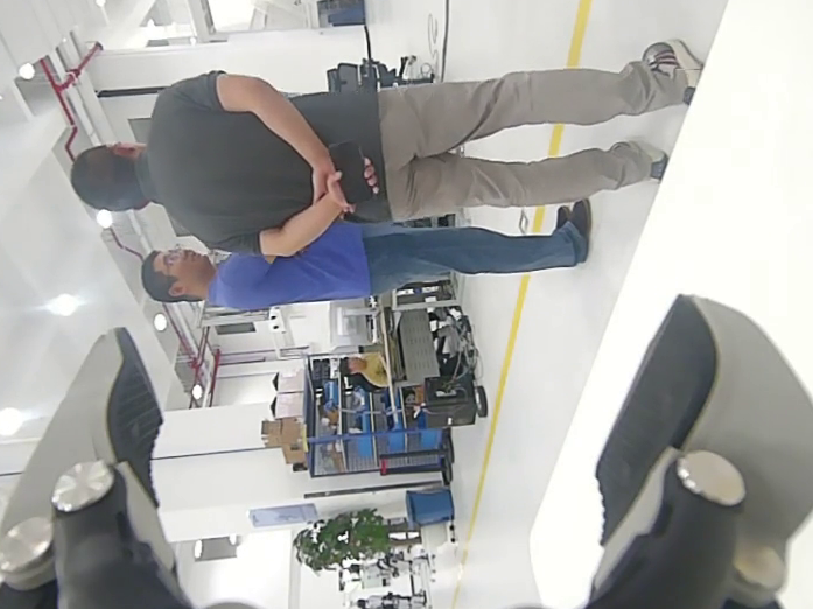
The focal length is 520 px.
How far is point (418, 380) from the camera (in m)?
4.584
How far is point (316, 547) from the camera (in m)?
5.928
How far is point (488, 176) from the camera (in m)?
1.494
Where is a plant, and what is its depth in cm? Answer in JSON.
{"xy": [357, 533], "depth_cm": 588.6}
